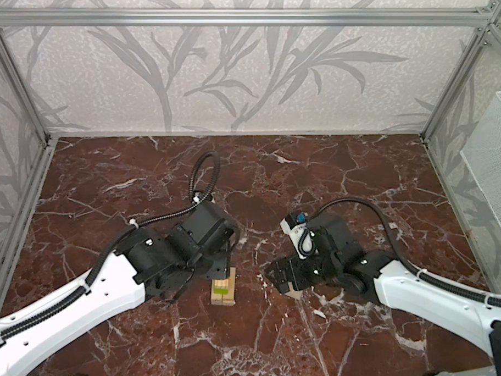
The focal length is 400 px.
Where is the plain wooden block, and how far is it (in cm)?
(217, 299), 88.4 cm
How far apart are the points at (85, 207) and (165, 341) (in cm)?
42.1
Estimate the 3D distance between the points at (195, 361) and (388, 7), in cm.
92.2
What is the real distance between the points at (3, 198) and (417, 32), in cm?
115.9
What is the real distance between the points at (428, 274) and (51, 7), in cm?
96.0
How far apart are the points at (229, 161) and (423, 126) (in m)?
0.62
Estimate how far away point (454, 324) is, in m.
0.52
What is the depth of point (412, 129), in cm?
128.0
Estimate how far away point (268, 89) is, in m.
1.16
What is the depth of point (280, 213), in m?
1.06
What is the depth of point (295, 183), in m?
1.13
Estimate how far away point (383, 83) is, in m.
1.16
